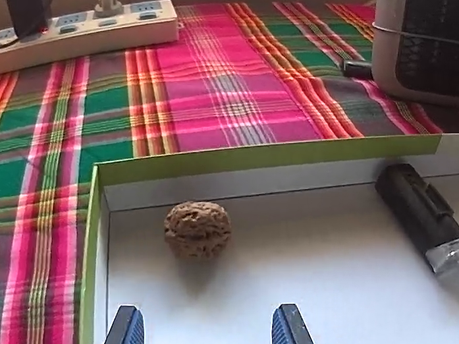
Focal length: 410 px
If the power strip were knocked straight sideways toward the closer of the photo's left and right edges, which edge would it head for, left or right? Answer in JSON.

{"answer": "left"}

Suppose a haze effect is added that grows stronger toward the top of the picture; which of the brown walnut or the power strip looks hazier? Answer in JSON.

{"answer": "the power strip"}

To get the power strip more centred, should the arm rotate the camera a bit left? Answer in JSON.

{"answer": "yes"}

Suppose you list the objects from nearest to farthest relative to the camera. Is the brown walnut listed later than the power strip? Answer in JSON.

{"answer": "no"}

Subtracting the camera distance of the power strip from that of the brown walnut, is the result positive or negative? Answer in JSON.

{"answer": "negative"}

